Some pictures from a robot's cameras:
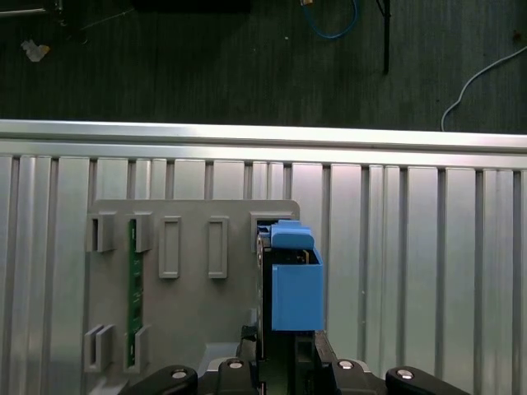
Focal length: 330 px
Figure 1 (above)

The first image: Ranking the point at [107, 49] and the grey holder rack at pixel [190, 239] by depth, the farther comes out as the point at [107, 49].
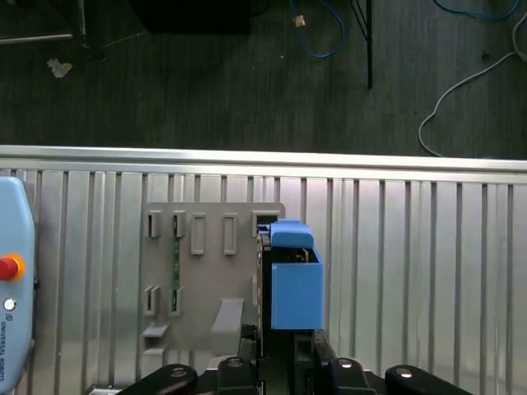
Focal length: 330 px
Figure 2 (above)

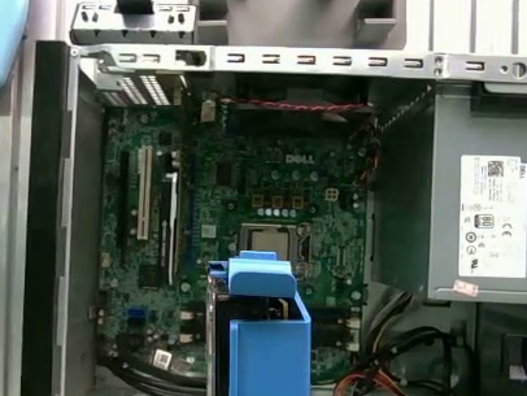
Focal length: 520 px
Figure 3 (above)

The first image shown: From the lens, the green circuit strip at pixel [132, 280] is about 296 millimeters away.
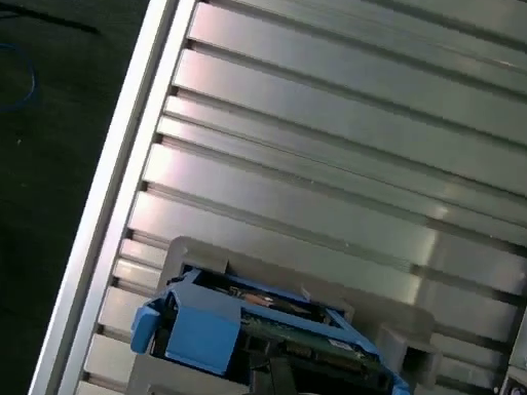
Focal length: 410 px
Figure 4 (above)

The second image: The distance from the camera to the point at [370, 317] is 487 millimeters.
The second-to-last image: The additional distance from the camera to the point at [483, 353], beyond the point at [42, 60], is 143 millimeters.
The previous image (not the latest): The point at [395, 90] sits 364 millimeters from the camera.
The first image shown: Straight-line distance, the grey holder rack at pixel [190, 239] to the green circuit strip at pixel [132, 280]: 64 millimeters.
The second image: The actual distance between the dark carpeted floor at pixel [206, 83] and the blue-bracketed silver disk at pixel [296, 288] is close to 1325 millimeters.
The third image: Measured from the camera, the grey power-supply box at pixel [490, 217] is 340 millimeters away.
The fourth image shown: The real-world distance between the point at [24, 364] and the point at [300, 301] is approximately 1102 millimeters.
